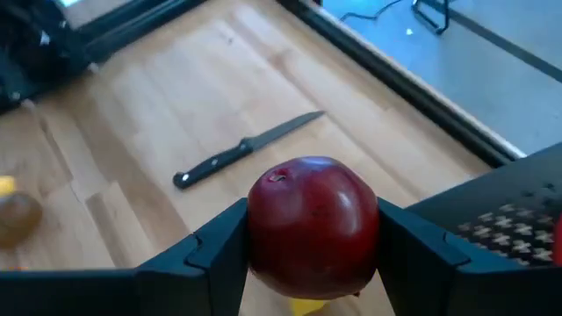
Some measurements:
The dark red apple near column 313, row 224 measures 4.0 cm across.
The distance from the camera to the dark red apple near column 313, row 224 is 8.0 cm.
